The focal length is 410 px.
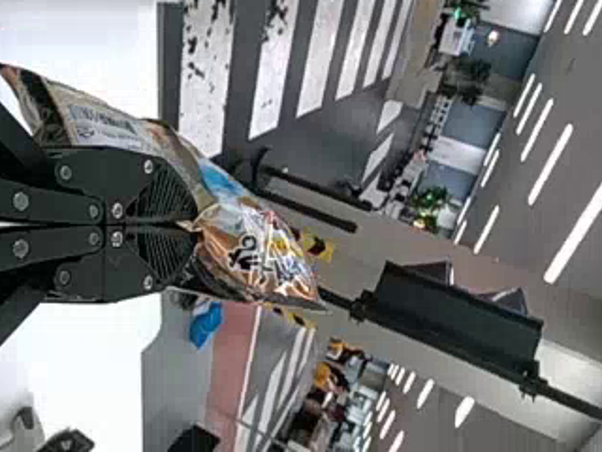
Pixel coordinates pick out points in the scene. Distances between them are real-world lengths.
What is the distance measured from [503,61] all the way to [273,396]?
12.198 meters

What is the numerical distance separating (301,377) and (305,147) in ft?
24.223

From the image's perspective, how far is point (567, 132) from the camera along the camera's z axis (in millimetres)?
5491

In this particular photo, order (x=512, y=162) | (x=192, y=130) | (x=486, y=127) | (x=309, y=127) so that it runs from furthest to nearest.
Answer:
(x=486, y=127), (x=512, y=162), (x=309, y=127), (x=192, y=130)

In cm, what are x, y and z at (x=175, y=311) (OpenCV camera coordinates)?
(-82.0, 56.6, 274.9)

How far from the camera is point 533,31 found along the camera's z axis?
39.790 feet

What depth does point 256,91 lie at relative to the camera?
8.548 feet

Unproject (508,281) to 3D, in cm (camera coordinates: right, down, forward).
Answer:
(147.6, 39.3, 279.9)

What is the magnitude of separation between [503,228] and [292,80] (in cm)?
558.2

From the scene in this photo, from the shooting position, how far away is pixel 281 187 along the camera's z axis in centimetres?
351.7

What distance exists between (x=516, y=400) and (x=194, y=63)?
2.755 m

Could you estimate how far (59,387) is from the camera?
787 millimetres

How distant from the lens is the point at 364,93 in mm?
5051

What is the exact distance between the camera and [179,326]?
9.429 feet

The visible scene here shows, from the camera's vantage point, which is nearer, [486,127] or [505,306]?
[505,306]

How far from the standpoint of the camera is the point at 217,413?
462.3cm

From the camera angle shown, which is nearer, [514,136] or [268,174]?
[268,174]

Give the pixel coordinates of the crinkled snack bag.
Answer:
[256, 249]
